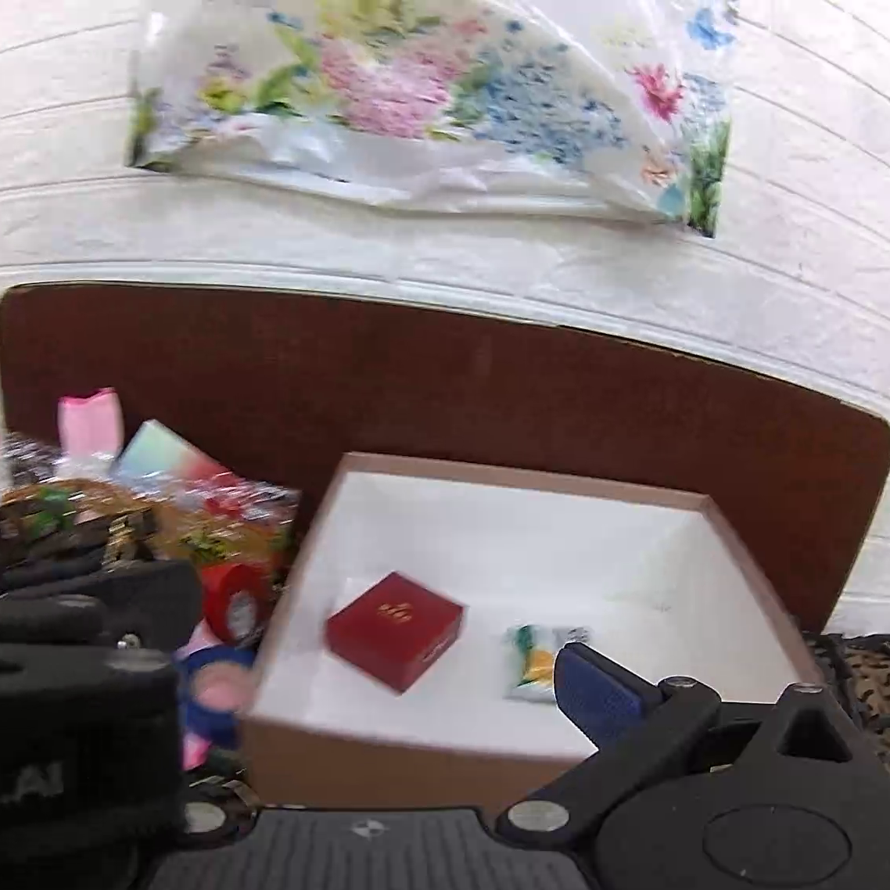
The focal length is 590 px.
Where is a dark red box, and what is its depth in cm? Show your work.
Location: (396, 630)
Endpoints: (351, 601), (440, 657)
Size in the image = √((440 - 351)² + (657 - 601)²) = 105 px
True size ≈ 7.6 cm
Distance from the camera = focal length × true size / size in the image = 590 × 7.6 / 105 = 42.7 cm
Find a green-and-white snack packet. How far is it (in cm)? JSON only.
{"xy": [532, 665], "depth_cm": 38.9}
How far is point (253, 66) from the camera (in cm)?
32.9
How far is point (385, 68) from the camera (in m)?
0.322
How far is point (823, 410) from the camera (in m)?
0.380
